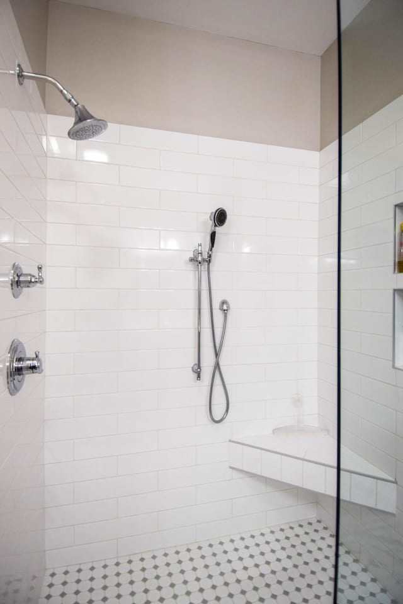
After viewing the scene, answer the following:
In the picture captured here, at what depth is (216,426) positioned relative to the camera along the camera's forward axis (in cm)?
181

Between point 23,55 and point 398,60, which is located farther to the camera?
point 23,55

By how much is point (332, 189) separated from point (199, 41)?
111 cm

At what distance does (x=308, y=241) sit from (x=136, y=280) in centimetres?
106

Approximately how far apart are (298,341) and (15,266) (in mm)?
1542

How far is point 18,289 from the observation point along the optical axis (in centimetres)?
108

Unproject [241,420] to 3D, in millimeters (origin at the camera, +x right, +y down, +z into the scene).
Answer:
(229, 679, 1854)

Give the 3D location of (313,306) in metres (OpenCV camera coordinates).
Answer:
(0.69, 0.03, 1.99)

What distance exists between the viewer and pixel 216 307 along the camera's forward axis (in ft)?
5.96

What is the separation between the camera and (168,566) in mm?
1606

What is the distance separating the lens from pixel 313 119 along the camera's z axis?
78.3 inches

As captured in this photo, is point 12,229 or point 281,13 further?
point 281,13

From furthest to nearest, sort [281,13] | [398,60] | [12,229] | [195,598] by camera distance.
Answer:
[281,13]
[195,598]
[12,229]
[398,60]

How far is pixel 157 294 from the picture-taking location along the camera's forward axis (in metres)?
1.72

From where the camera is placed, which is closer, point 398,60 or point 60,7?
point 398,60

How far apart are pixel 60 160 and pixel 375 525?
6.02 ft

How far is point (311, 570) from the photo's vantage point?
1.58 metres

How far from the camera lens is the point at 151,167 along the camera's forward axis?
1.71 metres

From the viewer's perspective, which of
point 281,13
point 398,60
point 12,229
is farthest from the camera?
point 281,13

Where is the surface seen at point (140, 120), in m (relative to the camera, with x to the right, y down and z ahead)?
(-0.32, -0.95, 1.70)

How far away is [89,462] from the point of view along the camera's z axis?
1.64 metres

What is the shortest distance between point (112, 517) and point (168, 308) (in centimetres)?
111

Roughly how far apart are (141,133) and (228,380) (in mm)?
1412
